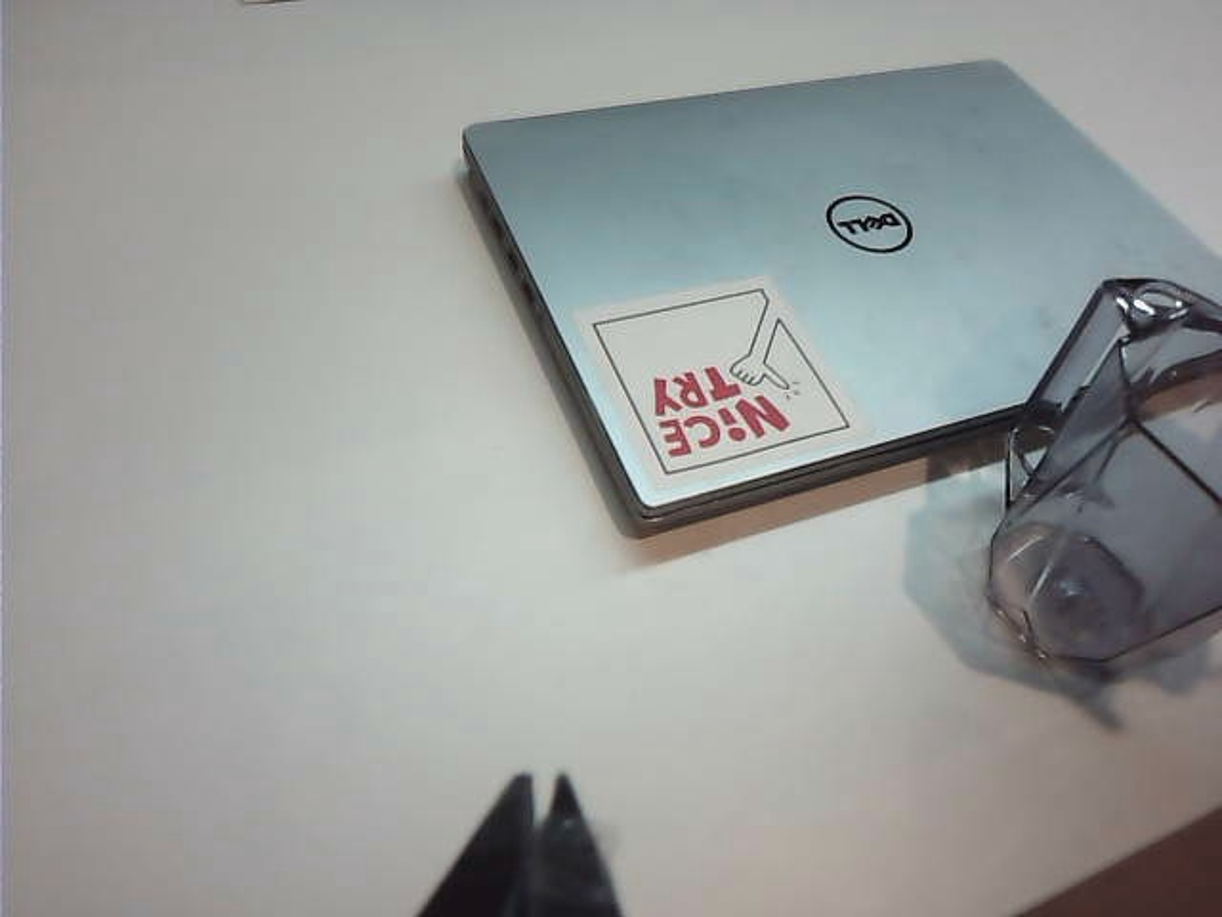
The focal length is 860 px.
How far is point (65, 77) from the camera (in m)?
0.433
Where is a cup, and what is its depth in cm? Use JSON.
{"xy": [1108, 497], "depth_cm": 25.5}
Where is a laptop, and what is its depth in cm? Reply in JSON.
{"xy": [802, 230], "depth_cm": 39.4}
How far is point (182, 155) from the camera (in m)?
0.407
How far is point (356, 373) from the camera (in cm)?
34.1
